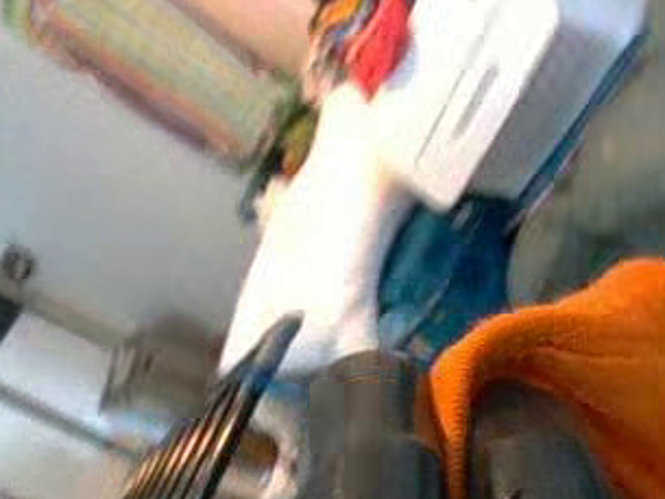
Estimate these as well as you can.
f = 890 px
Prompt: Distance, the surface at (622, 356) to the surface at (578, 388)? Report lengths in cm.
Response: Approx. 0.7 cm

Prompt: how far away is the surface at (629, 308) from the surface at (552, 456)
Report lengths in cm.
Response: Approx. 3.4 cm

Prompt: Distance, the surface at (439, 412) to the surface at (548, 393)? Report lengths in cm.
Response: Approx. 1.1 cm

Prompt: Tell me the distance from the viewpoint to the surface at (576, 388). Report lengths in cm.
Response: Approx. 8.9 cm

Prompt: How far off is the surface at (629, 308) from whoever took this picture? Report lengths in cm.
Response: Approx. 9.8 cm

